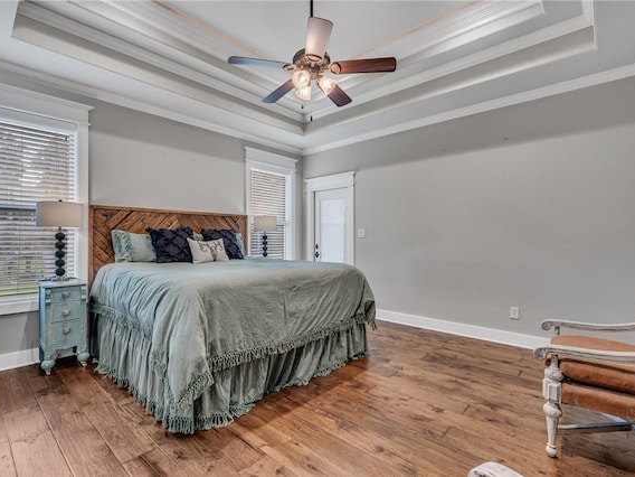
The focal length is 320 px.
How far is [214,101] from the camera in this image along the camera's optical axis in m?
3.67

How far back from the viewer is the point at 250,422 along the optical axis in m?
2.01

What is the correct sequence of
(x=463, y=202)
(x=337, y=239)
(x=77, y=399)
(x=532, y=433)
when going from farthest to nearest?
1. (x=337, y=239)
2. (x=463, y=202)
3. (x=77, y=399)
4. (x=532, y=433)

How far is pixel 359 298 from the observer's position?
122 inches

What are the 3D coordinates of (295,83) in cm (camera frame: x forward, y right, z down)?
(246, -17, -118)

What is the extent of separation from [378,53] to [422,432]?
3345 mm

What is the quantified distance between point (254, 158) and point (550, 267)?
155 inches

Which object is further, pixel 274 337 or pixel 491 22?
pixel 491 22

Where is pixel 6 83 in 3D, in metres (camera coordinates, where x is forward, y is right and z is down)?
(2.79, -2.73, -1.36)

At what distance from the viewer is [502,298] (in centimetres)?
359

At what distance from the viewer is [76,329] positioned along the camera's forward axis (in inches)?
108

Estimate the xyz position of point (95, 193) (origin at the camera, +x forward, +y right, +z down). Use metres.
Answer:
(3.28, -2.28, -0.46)

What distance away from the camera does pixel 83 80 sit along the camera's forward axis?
3018mm

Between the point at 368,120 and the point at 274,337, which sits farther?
the point at 368,120

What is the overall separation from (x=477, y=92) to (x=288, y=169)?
9.75 ft

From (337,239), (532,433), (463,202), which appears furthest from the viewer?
(337,239)

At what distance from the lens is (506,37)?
9.24 ft

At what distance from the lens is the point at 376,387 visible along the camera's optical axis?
97.7 inches

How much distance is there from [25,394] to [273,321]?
1878 mm

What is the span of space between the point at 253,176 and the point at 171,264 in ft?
7.47

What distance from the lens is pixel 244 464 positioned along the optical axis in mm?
1626

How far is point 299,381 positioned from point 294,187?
11.7 feet

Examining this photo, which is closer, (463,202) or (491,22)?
(491,22)
